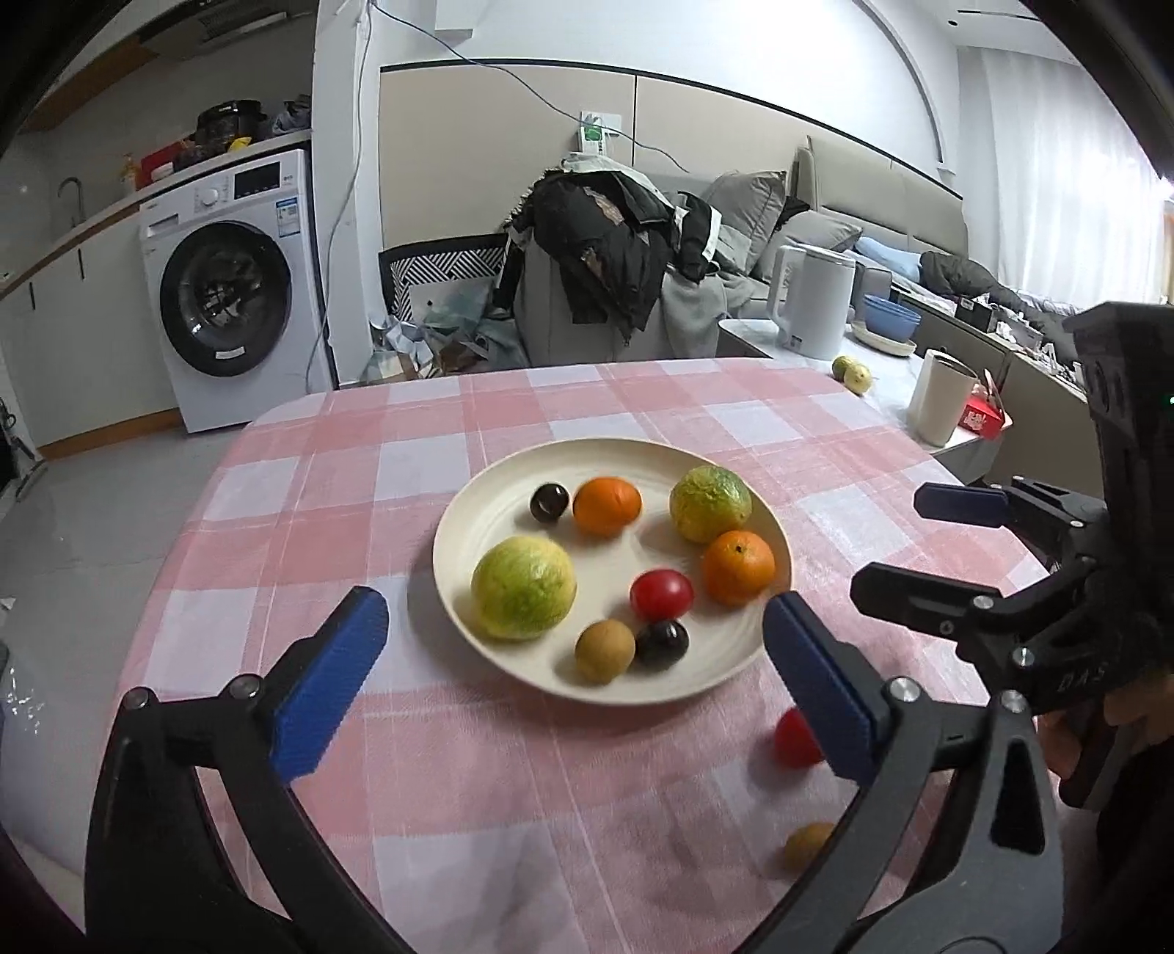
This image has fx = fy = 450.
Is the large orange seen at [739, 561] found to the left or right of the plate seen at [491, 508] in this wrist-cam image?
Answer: Right
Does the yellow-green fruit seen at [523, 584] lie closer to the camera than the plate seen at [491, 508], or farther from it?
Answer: Closer
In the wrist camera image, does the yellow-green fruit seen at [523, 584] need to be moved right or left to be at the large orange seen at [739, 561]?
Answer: Right
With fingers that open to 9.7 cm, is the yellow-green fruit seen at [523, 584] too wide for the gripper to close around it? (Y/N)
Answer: N
